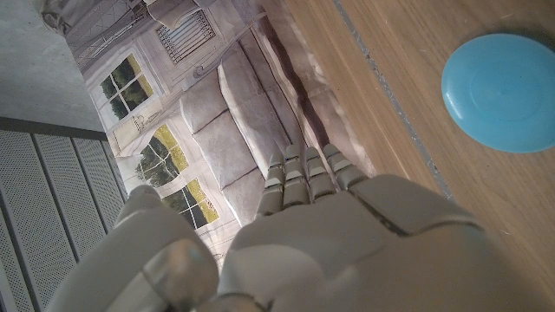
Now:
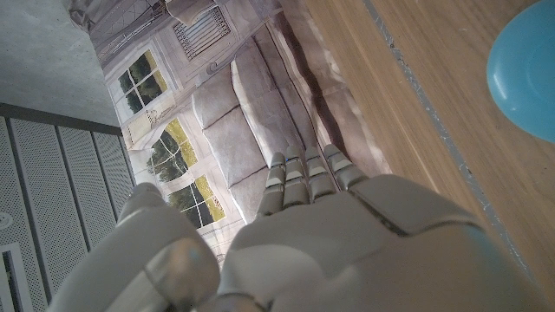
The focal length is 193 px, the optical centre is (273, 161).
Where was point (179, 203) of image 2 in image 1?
[171, 207]
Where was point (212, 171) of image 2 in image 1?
[204, 174]
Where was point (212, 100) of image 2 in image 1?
[201, 104]
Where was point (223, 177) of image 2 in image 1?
[215, 179]
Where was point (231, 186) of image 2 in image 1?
[223, 188]
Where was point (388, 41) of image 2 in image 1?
[364, 52]
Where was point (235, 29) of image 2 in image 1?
[220, 33]
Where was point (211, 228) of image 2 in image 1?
[205, 230]
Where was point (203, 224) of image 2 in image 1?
[197, 226]
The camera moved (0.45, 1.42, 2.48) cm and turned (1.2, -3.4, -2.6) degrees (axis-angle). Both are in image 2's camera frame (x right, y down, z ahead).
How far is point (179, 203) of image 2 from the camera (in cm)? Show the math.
In image 1: (171, 207)
Lens distortion: small
With the camera's turn undone = (171, 207) rotated by (-1.2, 3.4, 2.6) degrees = (183, 206)
Disparity in x = 183 - 179 = 4 px, too small to triangulate
Depth by eye ≈ 70.4 cm
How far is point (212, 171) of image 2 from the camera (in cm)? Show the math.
In image 1: (204, 174)
Lens distortion: small
With the camera's turn undone = (204, 174) rotated by (-1.2, 3.4, 2.6) degrees = (216, 175)
Disparity in x = 216 - 212 = 4 px, too small to triangulate
Depth by eye ≈ 61.9 cm
